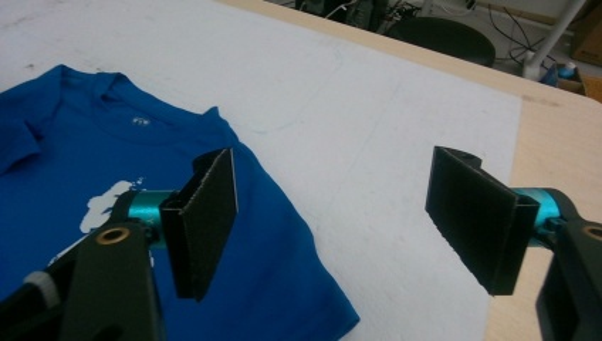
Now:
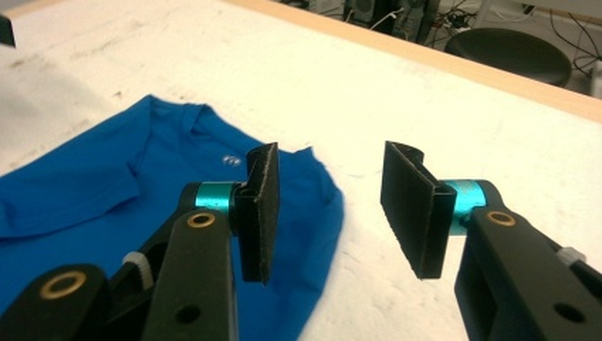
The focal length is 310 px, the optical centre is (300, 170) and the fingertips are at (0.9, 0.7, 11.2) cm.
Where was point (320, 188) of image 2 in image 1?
[223, 142]
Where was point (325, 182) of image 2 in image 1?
[228, 137]
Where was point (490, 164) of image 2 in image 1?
[383, 119]
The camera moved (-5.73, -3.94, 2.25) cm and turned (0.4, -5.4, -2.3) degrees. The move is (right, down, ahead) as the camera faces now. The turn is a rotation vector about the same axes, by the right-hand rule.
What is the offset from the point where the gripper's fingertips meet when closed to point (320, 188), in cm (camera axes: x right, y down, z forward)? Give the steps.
In image 1: (223, 142)
Lens distortion: small
Corrected for the turn = (223, 142) rotated by (-0.4, 5.4, 2.3) degrees = (255, 142)
Shift in x = 255 - 320 = -65 px
Pixels from centre = 255 - 300 = -45 px
Depth = (focal length × move right - pixels from centre × move ahead) / shift = (310 × (-5.73) - (-45) × 2.25) / (-65) = (-1776.3 - (-101.25)) / (-65) = -1675.05 / (-65) = 25.8 cm
Right of the camera = (x - centre x) × depth / focal length = (320 - 300) × 25.8 / 310 = 1.7 cm
Down from the camera = (y - centre y) × depth / focal length = (188 - 170) × 25.8 / 310 = 1.5 cm
Offset = (right, down, depth) - fingertips = (1.7, 1.5, 25.8) - (0.9, 0.7, 11.2) = (0.8, 0.8, 14.6) cm
Between the fingers? no
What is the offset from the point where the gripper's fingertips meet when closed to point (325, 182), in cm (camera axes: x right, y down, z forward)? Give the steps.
In image 1: (228, 137)
Lens distortion: small
Corrected for the turn = (228, 137) rotated by (-0.4, 5.4, 2.3) degrees = (260, 137)
Shift in x = 260 - 325 = -65 px
Pixels from centre = 260 - 300 = -40 px
Depth = (focal length × move right - pixels from centre × move ahead) / shift = (310 × (-5.73) - (-40) × 2.25) / (-65) = (-1776.3 - (-90)) / (-65) = -1686.3 / (-65) = 25.9 cm
Right of the camera = (x - centre x) × depth / focal length = (325 - 300) × 25.9 / 310 = 2.1 cm
Down from the camera = (y - centre y) × depth / focal length = (182 - 170) × 25.9 / 310 = 1.0 cm
Offset = (right, down, depth) - fingertips = (2.1, 1.0, 25.9) - (0.9, 0.7, 11.2) = (1.2, 0.3, 14.7) cm
Between the fingers? no
